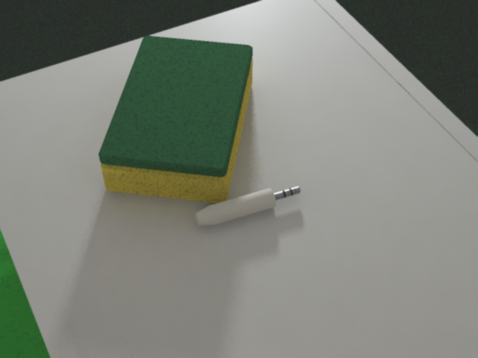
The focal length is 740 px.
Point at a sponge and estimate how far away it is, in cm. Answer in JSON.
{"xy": [179, 120], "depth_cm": 35.4}
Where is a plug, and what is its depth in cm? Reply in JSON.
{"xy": [242, 206], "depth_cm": 34.2}
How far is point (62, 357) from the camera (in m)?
0.299
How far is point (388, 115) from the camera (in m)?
0.394
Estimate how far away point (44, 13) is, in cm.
265.9
